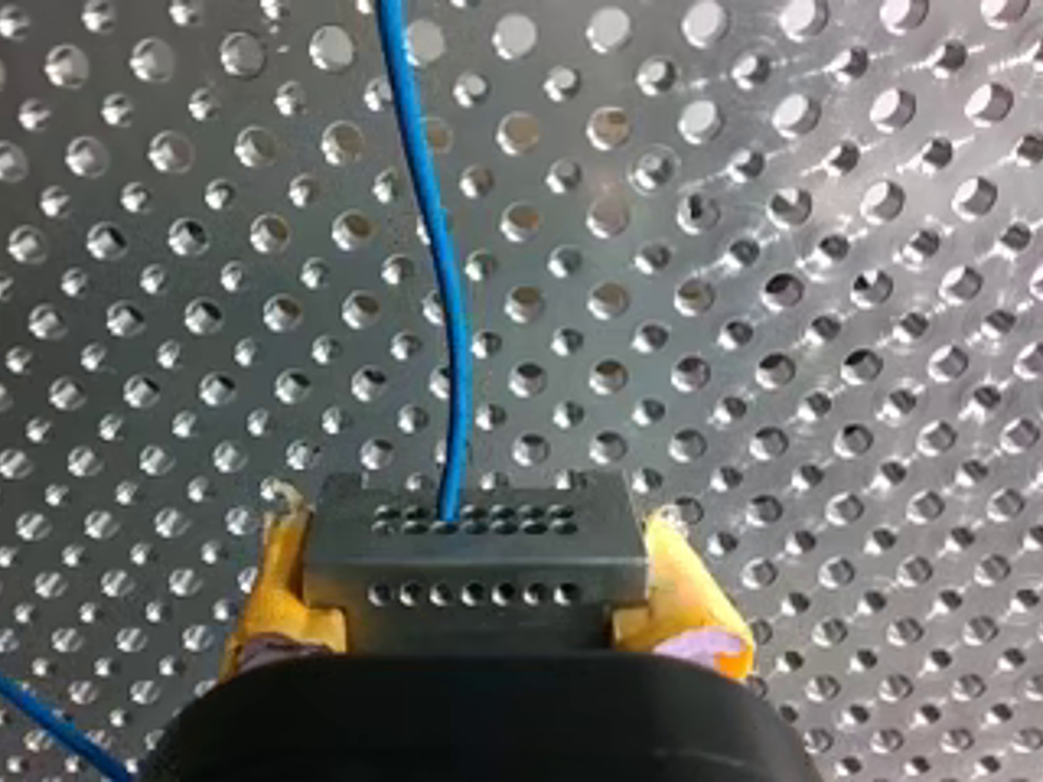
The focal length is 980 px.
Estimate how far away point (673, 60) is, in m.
0.21
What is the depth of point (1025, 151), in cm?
21.6
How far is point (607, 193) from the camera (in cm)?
22.5
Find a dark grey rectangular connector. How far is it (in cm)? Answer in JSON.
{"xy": [506, 578], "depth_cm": 12.0}
